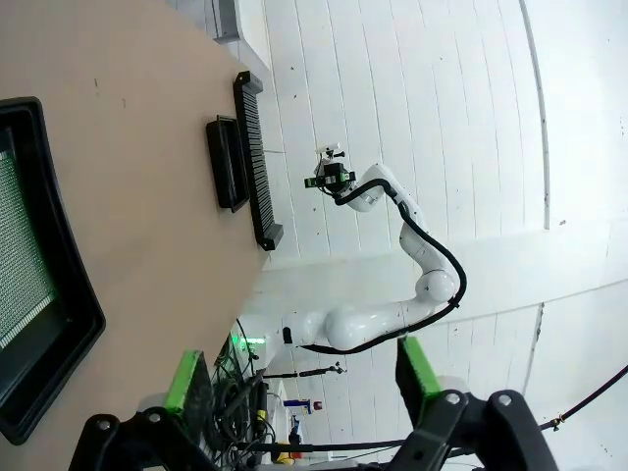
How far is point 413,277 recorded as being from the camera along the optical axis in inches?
84.58

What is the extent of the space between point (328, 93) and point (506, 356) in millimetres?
2223

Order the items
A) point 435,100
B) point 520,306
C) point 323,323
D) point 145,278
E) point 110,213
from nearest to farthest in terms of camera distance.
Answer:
point 110,213 < point 145,278 < point 323,323 < point 435,100 < point 520,306

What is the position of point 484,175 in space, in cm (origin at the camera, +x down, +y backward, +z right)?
(-40.5, -202.1, 107.6)

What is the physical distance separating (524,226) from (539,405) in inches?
66.92

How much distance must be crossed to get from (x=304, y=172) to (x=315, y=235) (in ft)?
1.273

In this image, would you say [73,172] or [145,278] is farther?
[145,278]

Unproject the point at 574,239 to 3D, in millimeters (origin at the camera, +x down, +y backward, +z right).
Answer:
(1, -2032, 1857)

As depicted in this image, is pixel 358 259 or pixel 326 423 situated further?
pixel 326 423

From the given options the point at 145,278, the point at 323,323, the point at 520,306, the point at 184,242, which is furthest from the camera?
the point at 520,306

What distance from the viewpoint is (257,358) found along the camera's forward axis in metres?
1.095

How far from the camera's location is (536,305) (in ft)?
7.193

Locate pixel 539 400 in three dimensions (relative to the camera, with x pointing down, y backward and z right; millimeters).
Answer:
(1400, -2411, 1969)

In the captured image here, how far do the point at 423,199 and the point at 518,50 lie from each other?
1247 mm

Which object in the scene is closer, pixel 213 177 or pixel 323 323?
pixel 213 177

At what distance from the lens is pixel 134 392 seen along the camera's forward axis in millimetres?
312

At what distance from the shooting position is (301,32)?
75.45 inches

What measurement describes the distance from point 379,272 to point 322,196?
1.908 ft

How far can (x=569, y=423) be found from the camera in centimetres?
228.2

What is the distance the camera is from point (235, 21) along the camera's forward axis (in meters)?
1.013

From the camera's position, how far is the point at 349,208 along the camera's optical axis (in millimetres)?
2130

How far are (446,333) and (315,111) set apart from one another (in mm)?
1681

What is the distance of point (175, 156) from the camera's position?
1.598 ft
